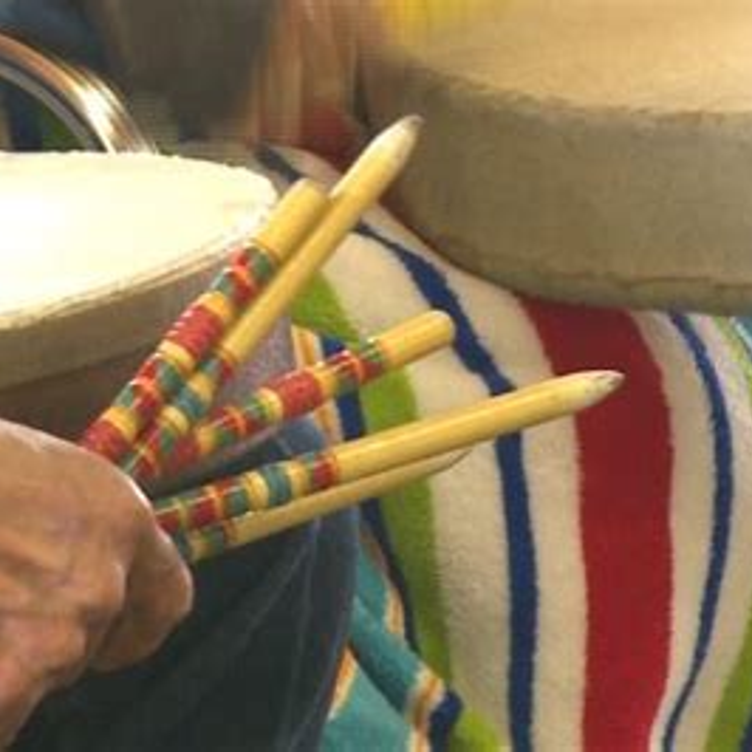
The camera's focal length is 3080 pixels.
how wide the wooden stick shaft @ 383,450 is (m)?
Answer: 0.011 meters
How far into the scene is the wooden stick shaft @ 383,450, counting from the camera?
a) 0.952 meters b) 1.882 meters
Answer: a
